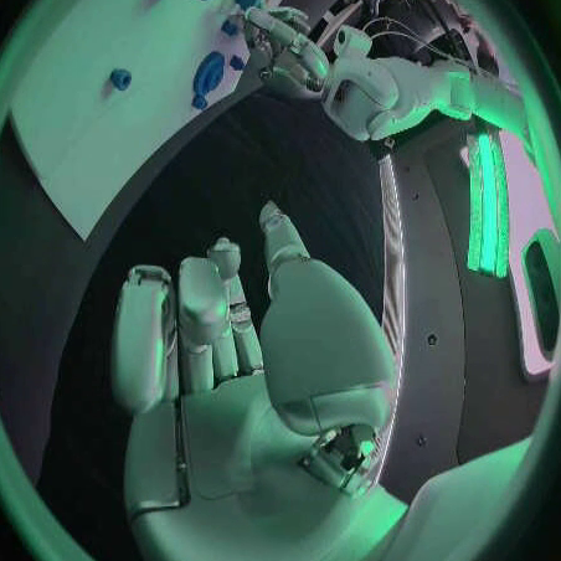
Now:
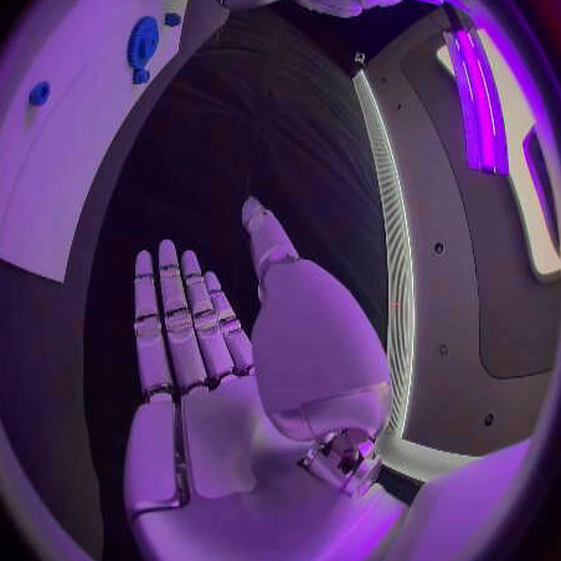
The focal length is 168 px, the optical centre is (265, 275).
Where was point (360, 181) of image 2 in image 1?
[367, 260]
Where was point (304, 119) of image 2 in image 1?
[328, 187]
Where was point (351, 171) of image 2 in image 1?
[361, 248]
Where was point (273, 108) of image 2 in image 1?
[302, 168]
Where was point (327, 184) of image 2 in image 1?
[335, 254]
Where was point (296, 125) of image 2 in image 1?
[319, 191]
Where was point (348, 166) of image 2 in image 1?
[358, 243]
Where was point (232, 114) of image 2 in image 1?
[265, 161]
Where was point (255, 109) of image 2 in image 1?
[286, 164]
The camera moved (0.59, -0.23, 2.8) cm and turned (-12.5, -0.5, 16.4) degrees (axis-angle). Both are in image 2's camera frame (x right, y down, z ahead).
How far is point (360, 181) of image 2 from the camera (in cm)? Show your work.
In image 1: (367, 260)
Lens distortion: too large to triangulate
Depth ≈ 108.4 cm
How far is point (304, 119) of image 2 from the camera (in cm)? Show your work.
In image 1: (328, 187)
Lens distortion: too large to triangulate
Depth ≈ 91.3 cm
